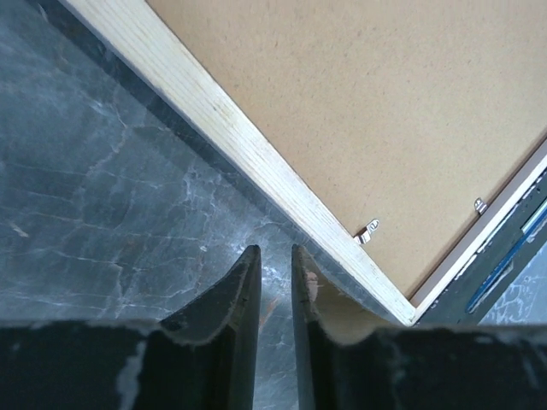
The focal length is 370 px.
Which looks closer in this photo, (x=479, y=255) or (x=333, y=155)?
(x=333, y=155)

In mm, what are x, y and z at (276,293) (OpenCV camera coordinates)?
(2, 51, 212)

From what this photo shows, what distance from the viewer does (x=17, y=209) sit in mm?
125

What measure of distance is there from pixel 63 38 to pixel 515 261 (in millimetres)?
432

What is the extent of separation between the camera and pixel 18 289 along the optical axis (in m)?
0.137

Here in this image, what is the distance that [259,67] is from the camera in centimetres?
13.8

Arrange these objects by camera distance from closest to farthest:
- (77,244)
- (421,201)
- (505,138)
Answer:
(77,244)
(421,201)
(505,138)

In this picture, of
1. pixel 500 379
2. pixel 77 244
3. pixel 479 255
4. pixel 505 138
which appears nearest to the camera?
pixel 500 379

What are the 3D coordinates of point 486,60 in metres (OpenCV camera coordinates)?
(0.122, -0.083, 0.208)

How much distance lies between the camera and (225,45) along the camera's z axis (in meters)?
0.128

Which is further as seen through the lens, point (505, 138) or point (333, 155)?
point (505, 138)

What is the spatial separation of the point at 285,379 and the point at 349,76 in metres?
0.203

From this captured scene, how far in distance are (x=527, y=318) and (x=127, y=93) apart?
1.923ft

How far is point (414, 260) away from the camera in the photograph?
258 mm

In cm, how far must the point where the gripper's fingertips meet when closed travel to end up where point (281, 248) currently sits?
5.0

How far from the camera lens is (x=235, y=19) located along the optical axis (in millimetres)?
127

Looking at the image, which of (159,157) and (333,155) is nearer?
(159,157)

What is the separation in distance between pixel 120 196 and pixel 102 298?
0.047 metres

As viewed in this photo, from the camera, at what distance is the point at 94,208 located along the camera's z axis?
0.138 m

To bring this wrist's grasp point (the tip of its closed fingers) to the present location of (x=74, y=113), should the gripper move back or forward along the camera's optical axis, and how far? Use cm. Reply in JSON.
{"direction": "back", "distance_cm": 2.7}

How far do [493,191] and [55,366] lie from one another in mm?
311

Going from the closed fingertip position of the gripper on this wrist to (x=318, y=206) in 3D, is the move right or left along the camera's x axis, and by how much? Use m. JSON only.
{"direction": "right", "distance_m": 0.020}

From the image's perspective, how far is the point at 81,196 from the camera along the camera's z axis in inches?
5.29

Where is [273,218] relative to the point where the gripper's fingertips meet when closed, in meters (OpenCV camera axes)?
(0.000, -0.012, 0.037)

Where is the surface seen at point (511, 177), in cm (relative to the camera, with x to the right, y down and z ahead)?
(18.7, -2.2, 28.5)

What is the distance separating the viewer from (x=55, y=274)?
14.2cm

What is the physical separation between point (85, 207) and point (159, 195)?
2.7cm
